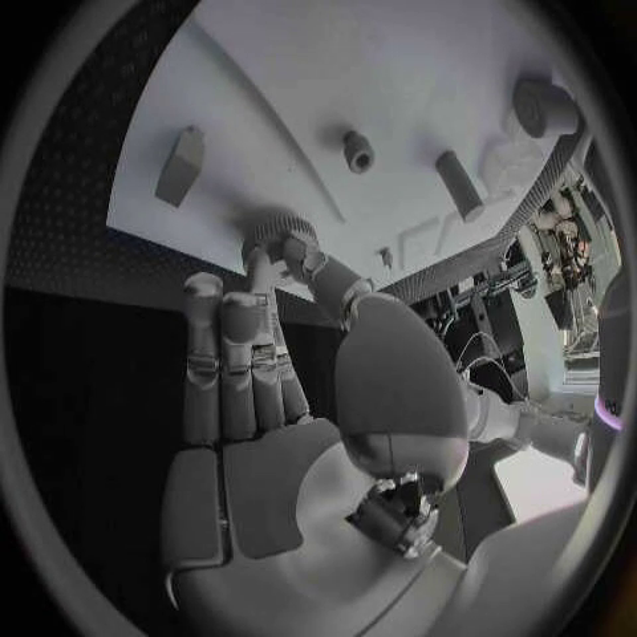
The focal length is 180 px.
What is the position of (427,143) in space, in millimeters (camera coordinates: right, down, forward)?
(67, -82, 73)

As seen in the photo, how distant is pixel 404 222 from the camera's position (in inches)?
6.43

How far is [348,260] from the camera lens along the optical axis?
0.704ft

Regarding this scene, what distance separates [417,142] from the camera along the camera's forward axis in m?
0.07

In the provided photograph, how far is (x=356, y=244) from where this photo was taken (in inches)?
7.35

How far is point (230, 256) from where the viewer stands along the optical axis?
0.15 meters

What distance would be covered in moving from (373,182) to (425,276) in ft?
1.19

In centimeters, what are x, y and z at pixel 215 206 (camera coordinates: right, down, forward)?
(-6.3, -5.8, 9.6)

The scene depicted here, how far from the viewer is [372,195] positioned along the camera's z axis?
111 millimetres

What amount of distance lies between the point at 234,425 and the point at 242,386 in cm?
1.6

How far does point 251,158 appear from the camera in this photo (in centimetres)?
7.7

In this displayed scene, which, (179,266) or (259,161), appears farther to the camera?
(179,266)

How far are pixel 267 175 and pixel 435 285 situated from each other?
1.919 feet

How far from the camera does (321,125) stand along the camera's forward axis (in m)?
0.06

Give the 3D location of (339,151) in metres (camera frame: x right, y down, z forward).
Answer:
(0.013, -0.068, 0.076)

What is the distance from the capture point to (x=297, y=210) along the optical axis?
0.12 m

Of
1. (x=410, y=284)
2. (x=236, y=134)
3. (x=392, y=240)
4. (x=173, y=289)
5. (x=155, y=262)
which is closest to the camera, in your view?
(x=236, y=134)

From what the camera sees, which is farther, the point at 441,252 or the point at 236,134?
the point at 441,252

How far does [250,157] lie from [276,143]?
1.5 centimetres

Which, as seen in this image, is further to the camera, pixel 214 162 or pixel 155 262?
pixel 155 262

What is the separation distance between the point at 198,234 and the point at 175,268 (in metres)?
0.05

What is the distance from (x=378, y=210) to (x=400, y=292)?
360mm

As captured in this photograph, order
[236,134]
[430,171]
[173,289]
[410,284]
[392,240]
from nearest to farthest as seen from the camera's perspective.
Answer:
1. [236,134]
2. [430,171]
3. [173,289]
4. [392,240]
5. [410,284]
